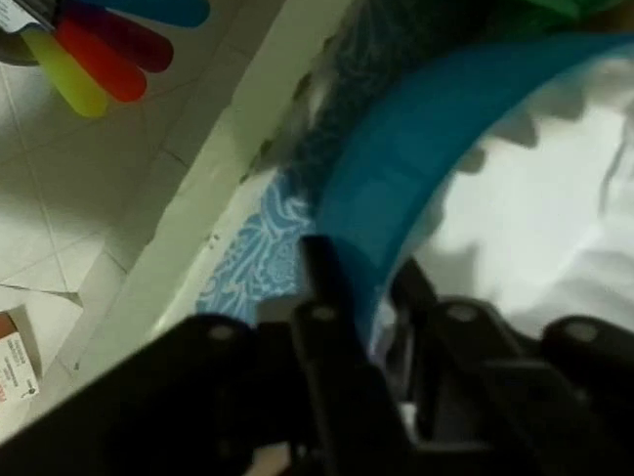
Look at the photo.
What's the camera's distance to point (67, 17)? Measure in cm.
~40.7 centimeters
What's the camera's distance to point (41, 328)? Measure in cm.
~62.6 centimeters
What's the camera's distance to point (130, 196)? Measure in cm.
~63.2 centimeters
What's the camera's distance to point (51, 243)? Measure in cm.
~59.6 centimeters
What's the camera's distance to point (203, 336)? Measure in cm.
~11.8 centimeters
What's the camera's distance to point (505, 418)? Measure in cm.
~9.7 centimeters
Measure the straight-line distance from point (505, 418) to point (41, 328). Measure in cm.
~59.7 centimeters
